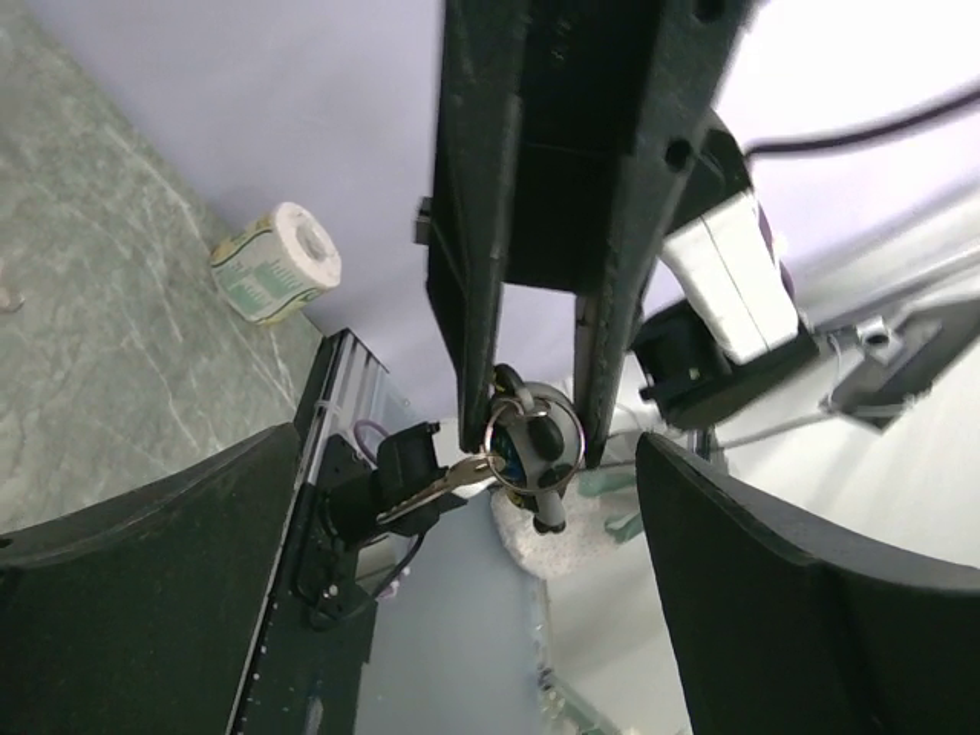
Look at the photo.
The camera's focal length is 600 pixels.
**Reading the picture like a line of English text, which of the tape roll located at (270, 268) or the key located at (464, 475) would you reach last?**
the key

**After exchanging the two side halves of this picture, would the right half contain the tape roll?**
yes

